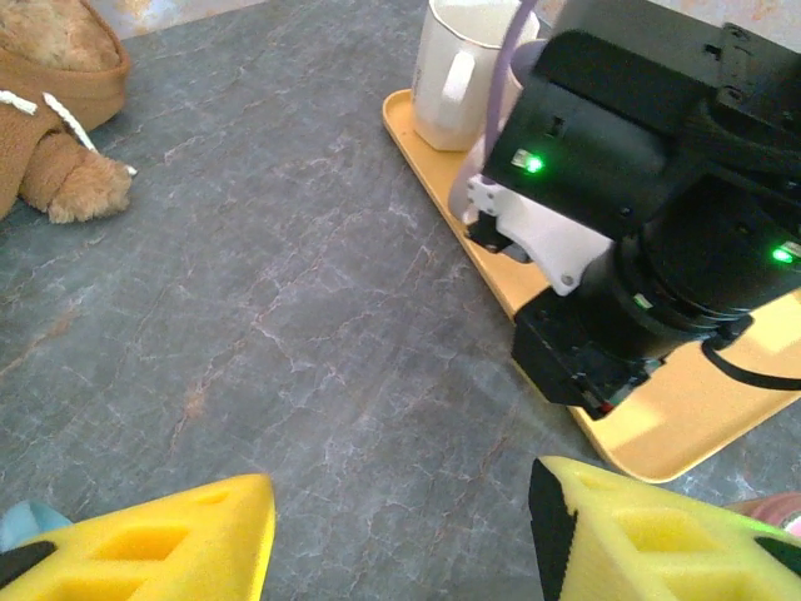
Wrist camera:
If you kept only the pixel columns with index above width / 2, would the part of the yellow tray @ (680, 418) still be visible? -> yes
To approach the yellow tray @ (680, 418), should a gripper at the image's centre head left or right in the picture? -> right
